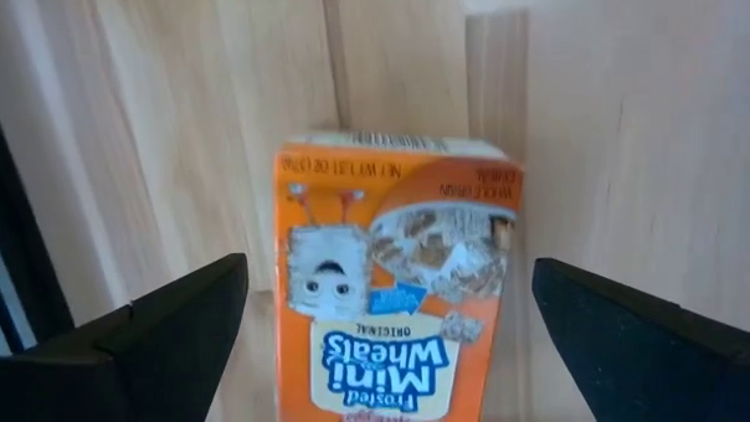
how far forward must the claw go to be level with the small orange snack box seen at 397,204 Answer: Roughly 1.7 centimeters.
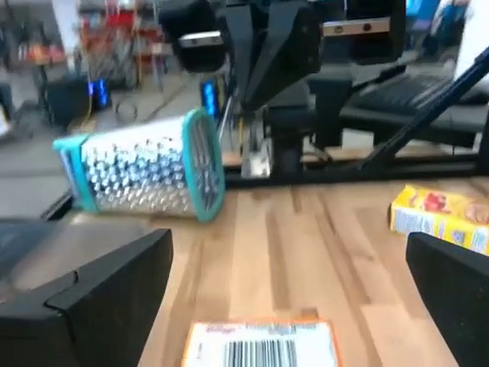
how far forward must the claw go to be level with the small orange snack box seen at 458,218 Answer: Roughly 26.0 centimeters.
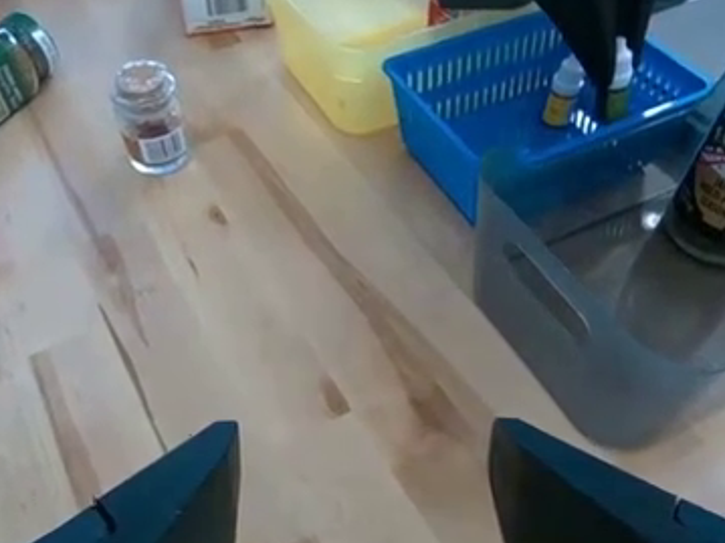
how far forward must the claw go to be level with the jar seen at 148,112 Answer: Roughly 31.2 centimeters.
